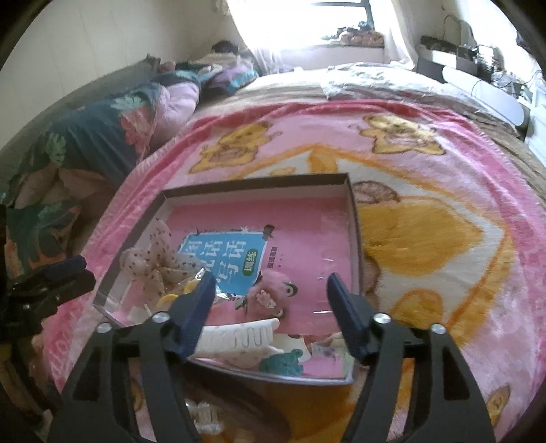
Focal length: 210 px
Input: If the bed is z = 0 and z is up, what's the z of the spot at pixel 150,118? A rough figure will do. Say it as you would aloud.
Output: one hundred thirty-five millimetres
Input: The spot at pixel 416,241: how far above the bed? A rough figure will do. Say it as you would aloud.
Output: zero millimetres
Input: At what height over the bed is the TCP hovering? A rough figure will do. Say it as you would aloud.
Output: seventy-four millimetres
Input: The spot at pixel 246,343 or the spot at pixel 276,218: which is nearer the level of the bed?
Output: the spot at pixel 276,218
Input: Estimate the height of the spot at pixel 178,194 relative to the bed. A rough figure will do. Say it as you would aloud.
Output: twenty-six millimetres
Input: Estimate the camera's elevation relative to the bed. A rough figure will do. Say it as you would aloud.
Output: one hundred ninety-one millimetres
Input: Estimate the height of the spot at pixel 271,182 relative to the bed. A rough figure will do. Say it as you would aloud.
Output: twenty-nine millimetres
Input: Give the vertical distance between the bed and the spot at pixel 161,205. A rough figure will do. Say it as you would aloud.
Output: twenty-four millimetres
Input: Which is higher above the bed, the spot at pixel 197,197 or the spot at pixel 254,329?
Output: the spot at pixel 254,329
